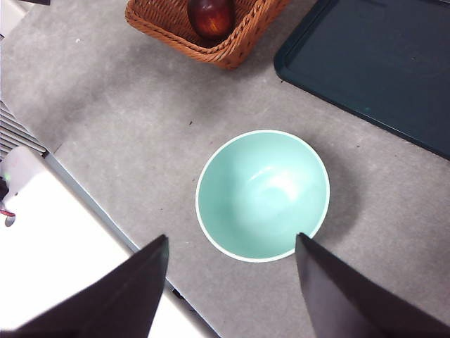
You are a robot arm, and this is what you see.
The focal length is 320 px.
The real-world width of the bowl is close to 4.6in.
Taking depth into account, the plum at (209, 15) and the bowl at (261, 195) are 8.7in apart.
